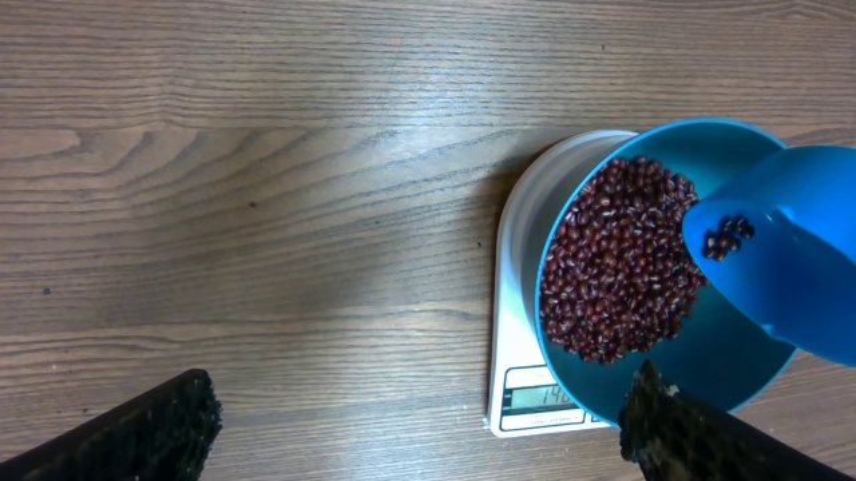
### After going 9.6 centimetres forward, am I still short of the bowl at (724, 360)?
Yes

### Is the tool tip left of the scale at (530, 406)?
Yes

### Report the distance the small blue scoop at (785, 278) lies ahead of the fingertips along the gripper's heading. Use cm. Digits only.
8.2

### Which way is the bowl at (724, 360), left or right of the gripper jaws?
right

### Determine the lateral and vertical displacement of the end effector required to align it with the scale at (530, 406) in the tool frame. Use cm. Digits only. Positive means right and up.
7.5, -17.7

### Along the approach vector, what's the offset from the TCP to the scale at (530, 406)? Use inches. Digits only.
6.4

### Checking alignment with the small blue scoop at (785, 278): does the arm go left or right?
right

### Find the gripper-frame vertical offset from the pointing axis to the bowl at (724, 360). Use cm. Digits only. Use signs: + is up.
-10.8

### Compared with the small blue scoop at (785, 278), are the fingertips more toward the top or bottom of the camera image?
Bottom

